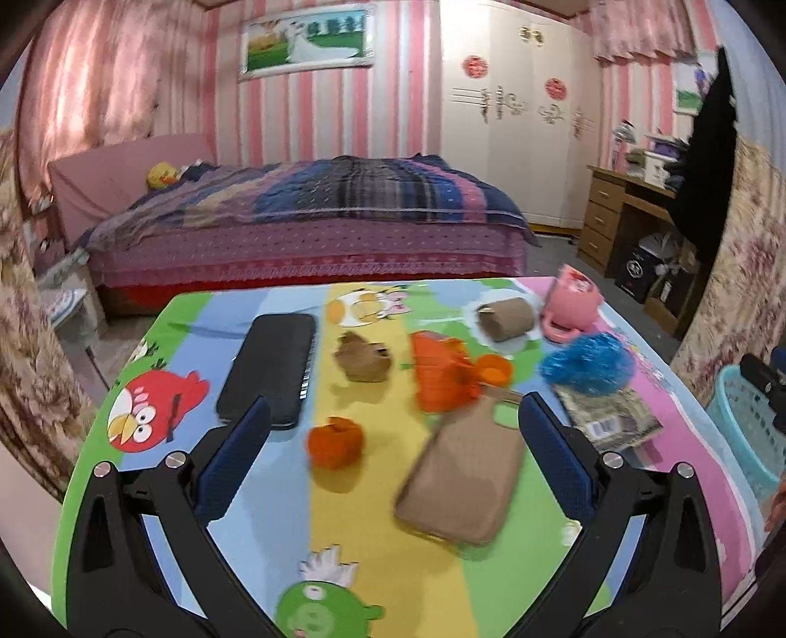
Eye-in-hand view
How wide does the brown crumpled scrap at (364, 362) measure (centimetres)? 5.2 centimetres.
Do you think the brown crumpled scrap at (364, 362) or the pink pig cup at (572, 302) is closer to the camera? The brown crumpled scrap.
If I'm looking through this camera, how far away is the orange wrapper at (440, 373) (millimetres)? 244 millimetres.
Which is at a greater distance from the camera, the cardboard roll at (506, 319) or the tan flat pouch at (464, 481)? The cardboard roll.
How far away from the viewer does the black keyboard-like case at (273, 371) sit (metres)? 0.271 metres.
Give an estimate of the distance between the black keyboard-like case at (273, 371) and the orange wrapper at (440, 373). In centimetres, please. 15.6 centimetres.
